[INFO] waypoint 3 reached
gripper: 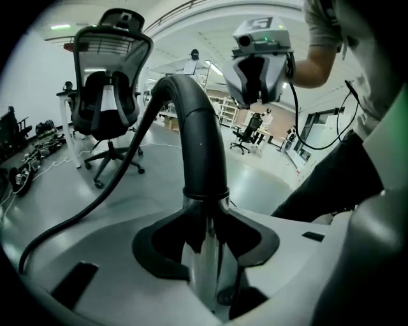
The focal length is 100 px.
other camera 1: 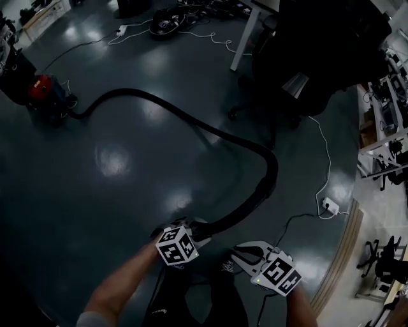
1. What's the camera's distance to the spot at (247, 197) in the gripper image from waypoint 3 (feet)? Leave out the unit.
3.0
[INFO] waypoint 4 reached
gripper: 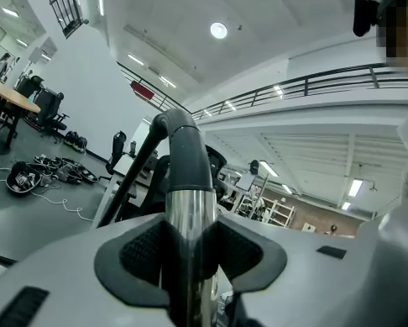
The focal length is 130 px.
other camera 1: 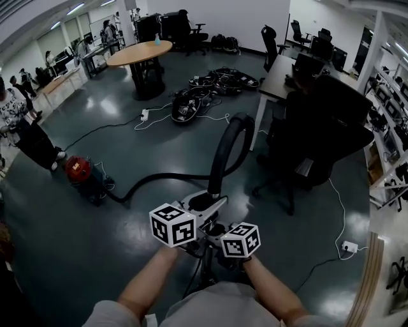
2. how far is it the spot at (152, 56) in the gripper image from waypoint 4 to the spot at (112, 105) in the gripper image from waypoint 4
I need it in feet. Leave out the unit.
16.0
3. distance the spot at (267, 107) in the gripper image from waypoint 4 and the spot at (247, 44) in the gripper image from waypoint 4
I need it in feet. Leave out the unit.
9.0
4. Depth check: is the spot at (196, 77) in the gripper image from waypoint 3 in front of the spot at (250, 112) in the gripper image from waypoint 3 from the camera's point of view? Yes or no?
yes
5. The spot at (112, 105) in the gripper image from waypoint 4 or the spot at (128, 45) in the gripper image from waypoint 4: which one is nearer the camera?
spot at (112, 105) in the gripper image from waypoint 4
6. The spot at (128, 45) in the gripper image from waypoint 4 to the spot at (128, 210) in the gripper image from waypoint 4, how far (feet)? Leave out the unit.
28.8
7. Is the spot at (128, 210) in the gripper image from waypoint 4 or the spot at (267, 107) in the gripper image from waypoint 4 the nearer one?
spot at (128, 210) in the gripper image from waypoint 4
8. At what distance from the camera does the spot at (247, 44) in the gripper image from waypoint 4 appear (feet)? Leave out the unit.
9.6
